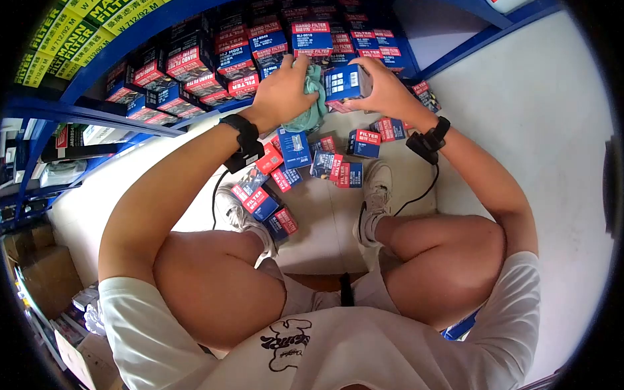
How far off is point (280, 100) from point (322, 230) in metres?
0.505

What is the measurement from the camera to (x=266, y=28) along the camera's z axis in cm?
32.6

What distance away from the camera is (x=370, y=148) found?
1.886ft

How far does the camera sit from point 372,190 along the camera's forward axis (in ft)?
2.047

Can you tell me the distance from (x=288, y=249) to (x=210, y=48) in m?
0.658

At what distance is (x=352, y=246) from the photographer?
0.730 meters

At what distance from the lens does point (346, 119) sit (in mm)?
642

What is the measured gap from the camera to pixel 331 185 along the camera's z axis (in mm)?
684

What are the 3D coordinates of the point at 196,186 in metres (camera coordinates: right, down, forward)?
(-0.139, -0.010, 0.218)

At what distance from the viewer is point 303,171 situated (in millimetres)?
680

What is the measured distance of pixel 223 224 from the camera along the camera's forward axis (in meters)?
0.597

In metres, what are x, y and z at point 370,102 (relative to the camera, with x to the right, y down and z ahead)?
(0.102, -0.159, 0.316)

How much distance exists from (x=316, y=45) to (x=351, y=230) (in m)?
0.586

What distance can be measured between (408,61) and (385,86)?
0.413 metres

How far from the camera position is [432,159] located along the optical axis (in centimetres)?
32.8

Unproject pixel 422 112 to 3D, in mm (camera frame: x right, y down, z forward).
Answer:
(180, -132, 278)
